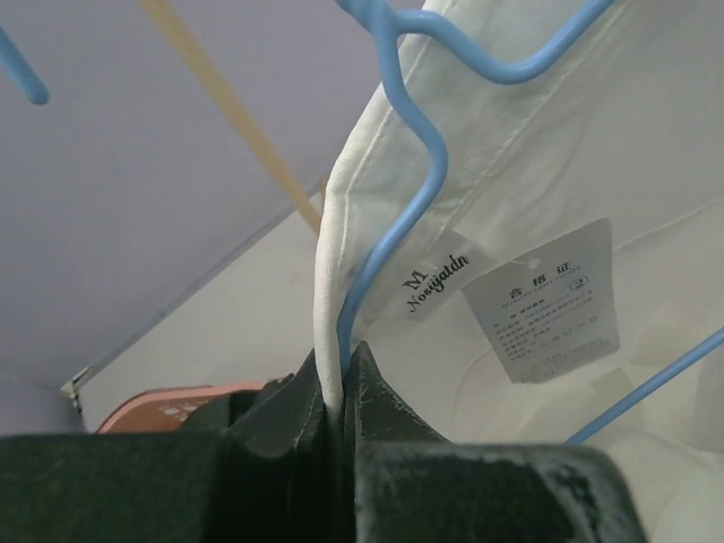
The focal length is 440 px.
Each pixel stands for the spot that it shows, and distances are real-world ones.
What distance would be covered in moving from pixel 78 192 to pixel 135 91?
151mm

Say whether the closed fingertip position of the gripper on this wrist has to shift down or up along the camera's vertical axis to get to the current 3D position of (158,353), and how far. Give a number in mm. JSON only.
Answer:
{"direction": "down", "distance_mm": 95}

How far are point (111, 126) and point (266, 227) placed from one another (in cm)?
27.5

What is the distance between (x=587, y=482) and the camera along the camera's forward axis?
31 mm

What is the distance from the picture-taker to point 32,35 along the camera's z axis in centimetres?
44.8

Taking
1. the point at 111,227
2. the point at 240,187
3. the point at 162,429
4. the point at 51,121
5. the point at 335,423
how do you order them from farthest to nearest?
the point at 240,187, the point at 111,227, the point at 51,121, the point at 162,429, the point at 335,423

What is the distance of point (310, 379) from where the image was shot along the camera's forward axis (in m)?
0.105

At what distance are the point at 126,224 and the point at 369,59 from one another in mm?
436

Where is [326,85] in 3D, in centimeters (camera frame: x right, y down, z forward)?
(-6.3, -28.6, 66.1)

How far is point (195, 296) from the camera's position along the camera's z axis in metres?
0.707

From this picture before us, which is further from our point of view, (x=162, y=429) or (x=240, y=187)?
(x=240, y=187)

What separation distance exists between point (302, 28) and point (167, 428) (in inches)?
20.59

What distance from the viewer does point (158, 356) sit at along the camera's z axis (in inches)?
26.29

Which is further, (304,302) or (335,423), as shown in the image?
(304,302)

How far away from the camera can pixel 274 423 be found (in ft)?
0.262

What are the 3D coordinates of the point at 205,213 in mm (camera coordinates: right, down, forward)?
(-251, -96, 677)

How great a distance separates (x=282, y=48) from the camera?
59.3 cm

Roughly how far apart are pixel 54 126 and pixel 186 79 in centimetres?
16.0

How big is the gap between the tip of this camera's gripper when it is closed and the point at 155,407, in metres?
0.340

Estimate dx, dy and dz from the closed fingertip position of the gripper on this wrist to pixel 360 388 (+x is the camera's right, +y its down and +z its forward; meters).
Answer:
(0.006, 0.000, -0.050)

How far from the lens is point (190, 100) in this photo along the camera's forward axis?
568 mm

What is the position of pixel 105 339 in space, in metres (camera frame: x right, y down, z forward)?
(-0.426, 0.105, 0.708)

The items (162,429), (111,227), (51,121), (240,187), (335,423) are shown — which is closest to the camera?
(335,423)

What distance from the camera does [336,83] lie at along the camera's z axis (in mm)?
668

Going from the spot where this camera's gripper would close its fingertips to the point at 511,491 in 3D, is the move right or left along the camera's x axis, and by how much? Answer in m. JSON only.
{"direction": "right", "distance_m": 0.018}

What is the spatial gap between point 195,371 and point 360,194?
1.935 ft
